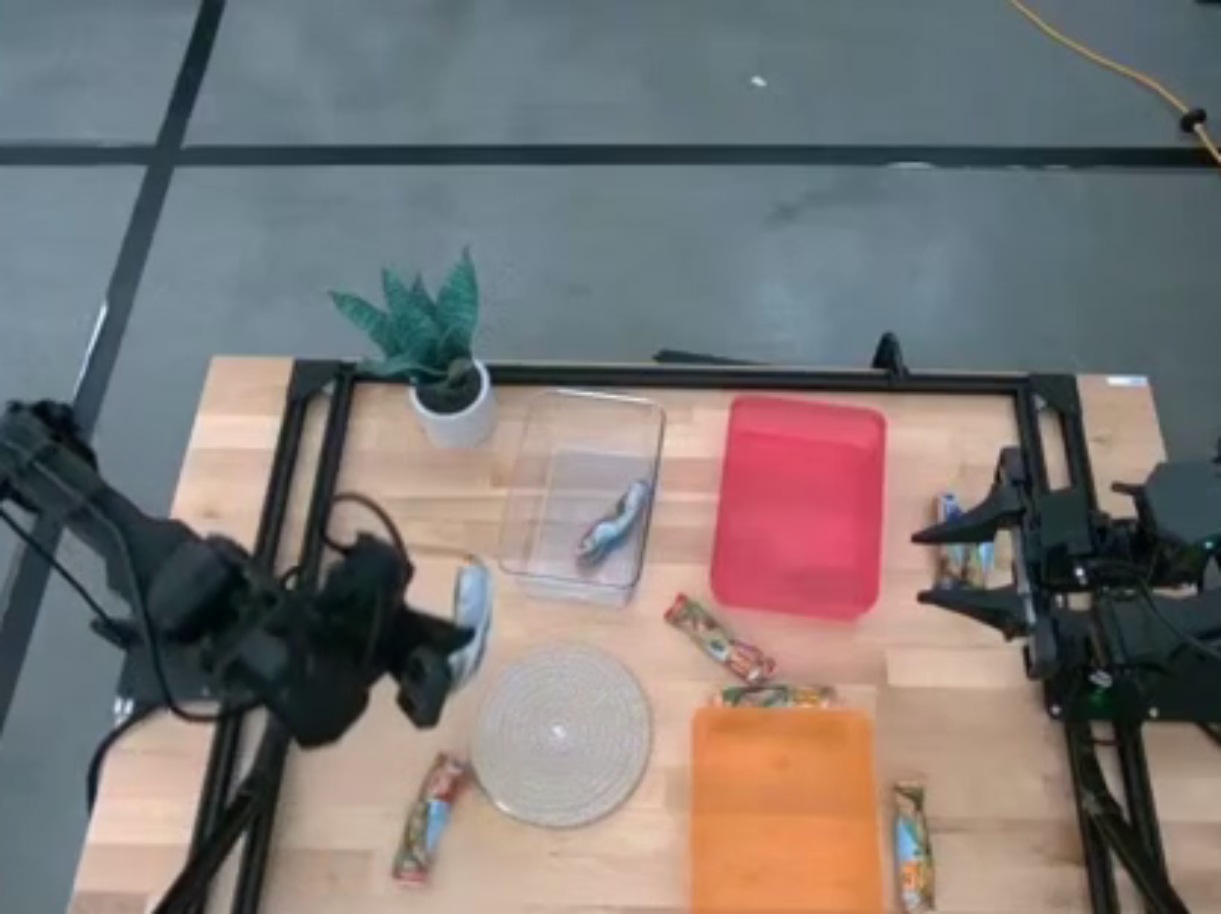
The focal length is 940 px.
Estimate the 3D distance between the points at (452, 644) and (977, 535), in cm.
44.3
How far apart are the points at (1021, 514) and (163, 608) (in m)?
0.622
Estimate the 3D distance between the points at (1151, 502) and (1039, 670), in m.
0.145
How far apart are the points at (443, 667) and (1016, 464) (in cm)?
46.8
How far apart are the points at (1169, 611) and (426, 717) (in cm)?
69.9
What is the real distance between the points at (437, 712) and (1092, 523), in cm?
51.1
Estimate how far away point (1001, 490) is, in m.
0.747
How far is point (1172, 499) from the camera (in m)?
0.633
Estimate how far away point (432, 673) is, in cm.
68.2
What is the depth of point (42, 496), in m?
0.651
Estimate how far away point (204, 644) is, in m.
0.668
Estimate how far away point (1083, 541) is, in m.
0.655
